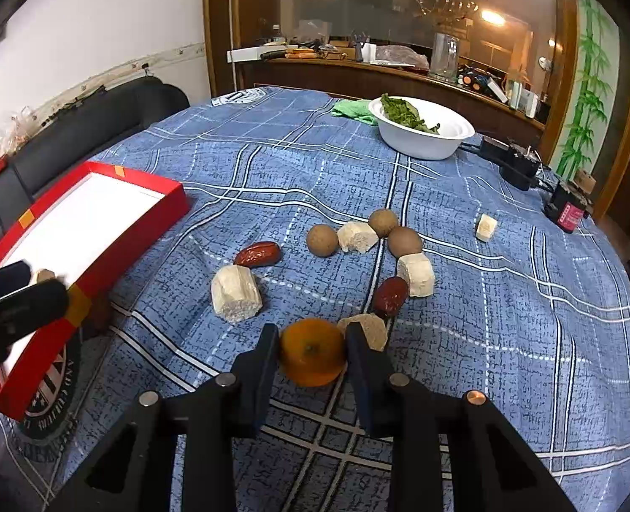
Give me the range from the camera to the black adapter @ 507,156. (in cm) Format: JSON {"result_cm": 27.3}
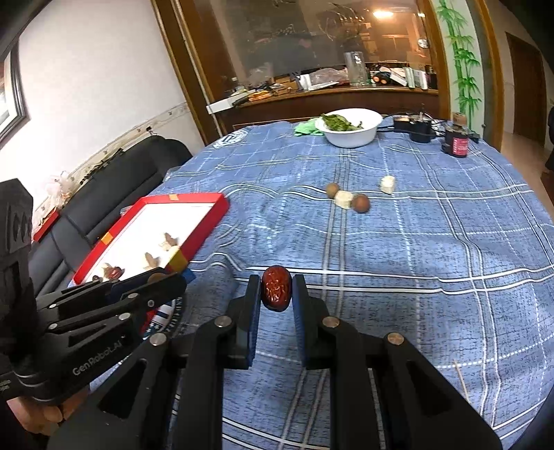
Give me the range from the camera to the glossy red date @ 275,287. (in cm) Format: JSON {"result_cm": 11.4}
